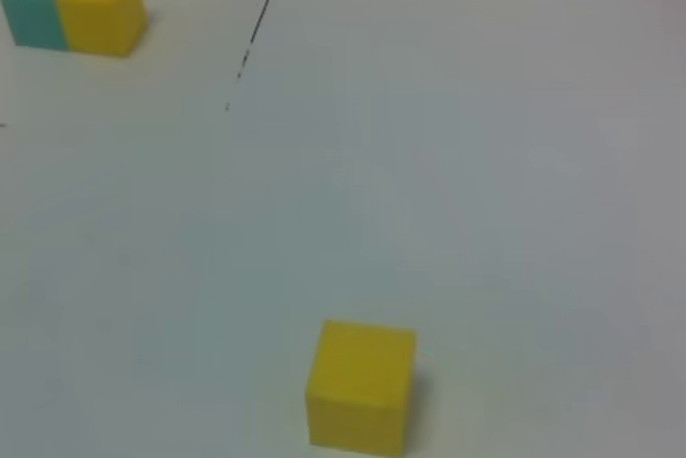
Question: Horizontal direction for moving the yellow cube located at (363, 368) to the yellow block located at (99, 3)? (left/right)
Answer: left

Question: If the robot picked up the yellow block located at (99, 3), which way would it have to carry it in the image to reach the yellow cube located at (363, 368), down or up?
Answer: down

Question: To be at the yellow cube located at (363, 368), must the yellow block located at (99, 3) go farther from the camera or closer to it?
Answer: closer

Question: Would the yellow cube located at (363, 368) be narrow enough to fit between fingers spread 63 millimeters apart? Yes or no?
Answer: yes

